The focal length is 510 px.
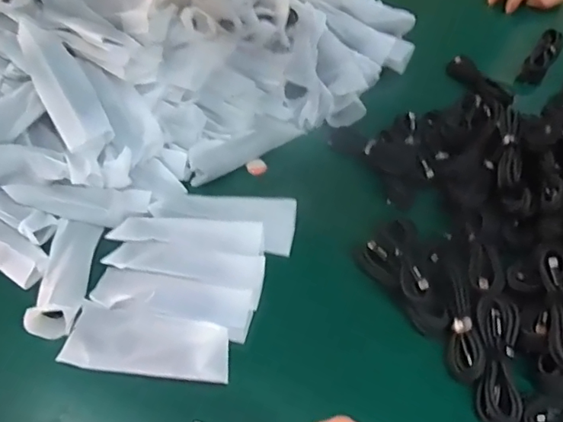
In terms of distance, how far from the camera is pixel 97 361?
1.488 ft

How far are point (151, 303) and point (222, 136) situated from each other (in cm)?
23.1

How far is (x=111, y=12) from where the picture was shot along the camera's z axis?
0.56 meters

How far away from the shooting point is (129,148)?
0.55 m

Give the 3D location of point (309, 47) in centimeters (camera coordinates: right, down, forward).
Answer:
(3.5, -20.7, 64.4)

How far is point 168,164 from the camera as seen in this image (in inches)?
22.65

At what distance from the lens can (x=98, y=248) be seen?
52.9cm

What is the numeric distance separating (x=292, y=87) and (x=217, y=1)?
0.450ft

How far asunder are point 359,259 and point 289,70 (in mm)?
245

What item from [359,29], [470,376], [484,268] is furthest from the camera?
[359,29]

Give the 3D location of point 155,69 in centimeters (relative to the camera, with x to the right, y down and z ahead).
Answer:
(-13.7, -15.3, 54.6)

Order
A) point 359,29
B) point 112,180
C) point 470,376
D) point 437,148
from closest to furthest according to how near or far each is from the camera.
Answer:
point 470,376 < point 112,180 < point 437,148 < point 359,29

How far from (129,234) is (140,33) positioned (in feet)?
0.72

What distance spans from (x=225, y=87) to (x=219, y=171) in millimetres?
101

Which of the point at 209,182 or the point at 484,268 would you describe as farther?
the point at 209,182

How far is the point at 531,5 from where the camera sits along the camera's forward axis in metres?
0.81

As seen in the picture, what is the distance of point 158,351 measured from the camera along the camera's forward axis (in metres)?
0.45

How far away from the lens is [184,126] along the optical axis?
58.5 cm

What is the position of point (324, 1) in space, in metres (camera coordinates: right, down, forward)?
(0.060, -0.297, 0.721)

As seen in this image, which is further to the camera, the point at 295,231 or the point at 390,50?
the point at 390,50

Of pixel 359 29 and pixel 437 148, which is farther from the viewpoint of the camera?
pixel 359 29

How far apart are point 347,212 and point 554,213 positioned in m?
0.21

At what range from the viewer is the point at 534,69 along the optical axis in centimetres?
71.0
